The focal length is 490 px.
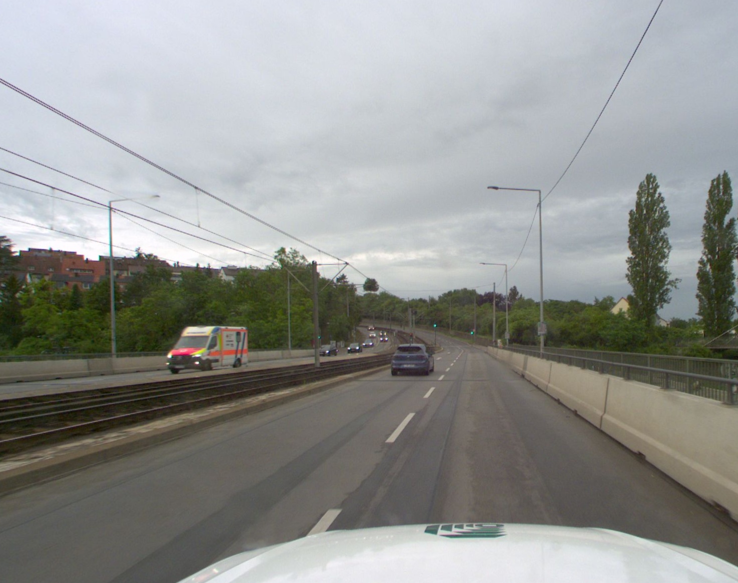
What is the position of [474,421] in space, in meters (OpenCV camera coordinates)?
(2.08, 2.48, 9.02)

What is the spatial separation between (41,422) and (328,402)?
575 centimetres

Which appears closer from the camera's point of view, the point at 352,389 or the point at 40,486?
the point at 40,486

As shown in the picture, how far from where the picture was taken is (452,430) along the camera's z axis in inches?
318

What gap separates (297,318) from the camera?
71.4 m

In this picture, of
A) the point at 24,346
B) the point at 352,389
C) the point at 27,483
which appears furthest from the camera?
the point at 24,346

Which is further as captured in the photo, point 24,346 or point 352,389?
point 24,346

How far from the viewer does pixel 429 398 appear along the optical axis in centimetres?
1312

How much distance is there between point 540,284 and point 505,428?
22264 mm

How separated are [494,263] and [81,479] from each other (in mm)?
55094

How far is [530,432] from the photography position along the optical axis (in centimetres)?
757

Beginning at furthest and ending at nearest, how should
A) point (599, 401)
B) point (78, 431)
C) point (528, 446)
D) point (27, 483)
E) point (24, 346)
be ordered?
1. point (24, 346)
2. point (78, 431)
3. point (599, 401)
4. point (528, 446)
5. point (27, 483)

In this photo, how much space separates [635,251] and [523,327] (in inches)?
946

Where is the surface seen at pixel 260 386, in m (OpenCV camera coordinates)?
(-3.86, 3.55, 18.88)

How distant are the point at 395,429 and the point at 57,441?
5578mm

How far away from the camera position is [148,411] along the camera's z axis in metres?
12.7

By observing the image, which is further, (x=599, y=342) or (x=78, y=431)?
(x=599, y=342)

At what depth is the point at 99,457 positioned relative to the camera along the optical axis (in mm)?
6859

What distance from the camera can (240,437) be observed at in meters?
8.40

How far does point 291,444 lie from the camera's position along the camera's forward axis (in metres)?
7.61

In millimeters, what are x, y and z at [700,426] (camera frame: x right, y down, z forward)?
(3366, 1338, 4316)

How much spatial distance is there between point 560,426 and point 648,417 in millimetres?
2473

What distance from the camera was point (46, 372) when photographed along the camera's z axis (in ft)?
86.2
